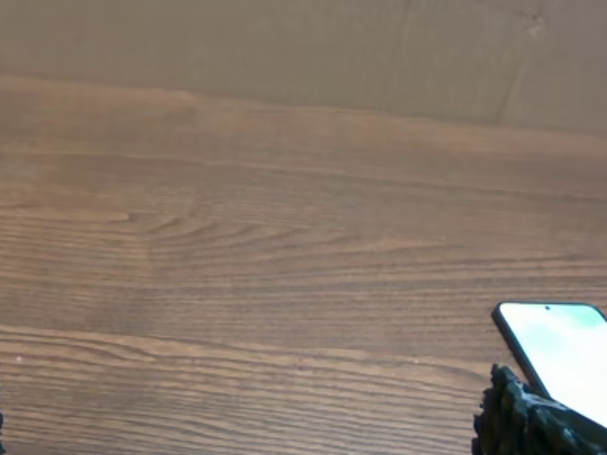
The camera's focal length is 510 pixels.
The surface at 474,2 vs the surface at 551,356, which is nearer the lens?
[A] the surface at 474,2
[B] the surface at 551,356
[B]
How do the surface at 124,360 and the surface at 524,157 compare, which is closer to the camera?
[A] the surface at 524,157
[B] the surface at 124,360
[B]
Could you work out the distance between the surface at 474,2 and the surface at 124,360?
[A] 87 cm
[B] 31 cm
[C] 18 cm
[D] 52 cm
[D]
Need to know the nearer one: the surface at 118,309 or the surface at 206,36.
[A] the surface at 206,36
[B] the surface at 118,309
[B]
